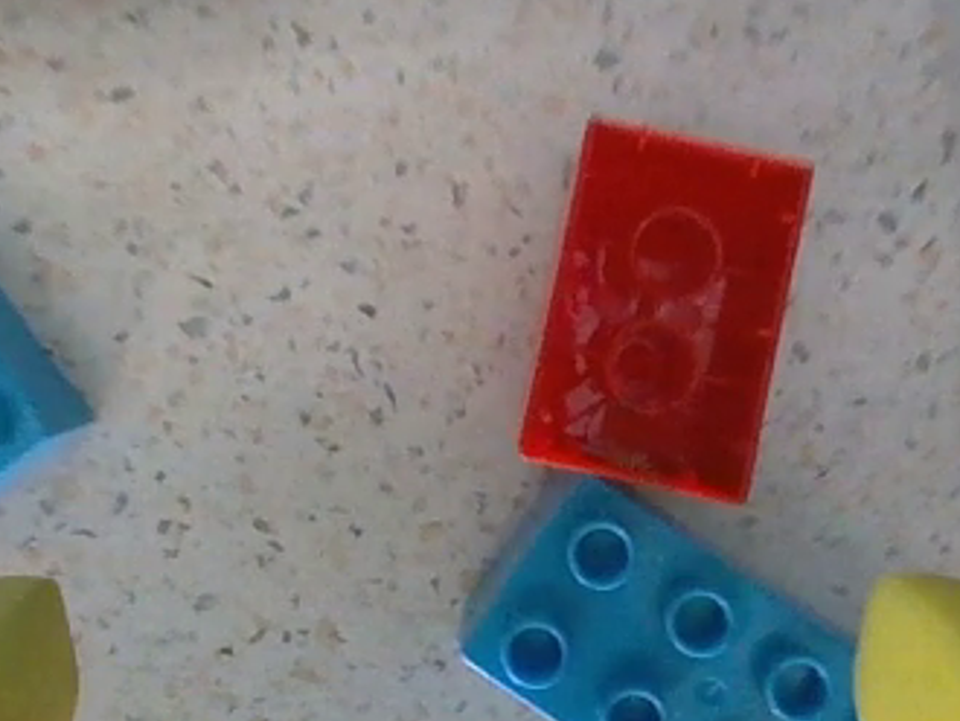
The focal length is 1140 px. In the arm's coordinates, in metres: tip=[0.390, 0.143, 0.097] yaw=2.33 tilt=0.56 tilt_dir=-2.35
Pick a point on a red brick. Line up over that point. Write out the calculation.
Red brick: at (670, 306)
Going straight down, the gripper lands at: (472, 487)
Gap right in the picture ≈ 0.028 m
Gap up in the picture ≈ 0.028 m
Picture right, in the arm's axes = (cos(yaw), sin(yaw)) = (cos(2.33), sin(2.33)) = (-0.688, 0.725)
Picture up, in the arm's axes = (-sin(yaw), cos(yaw)) = (-0.725, -0.688)
Move = gap right × picture right + gap up × picture up = 0.028 × (-0.688, 0.725) + 0.028 × (-0.725, -0.688) = (-0.040, 0.001) m
New position = tip + move = (0.390, 0.143) + (-0.040, 0.001) = (0.350, 0.144) m
Distance to move = √((-0.040)² + 0.001²) = 0.040 m
Already lined up (within 0.02 m)? 0.040 ≥ 0.02, so no
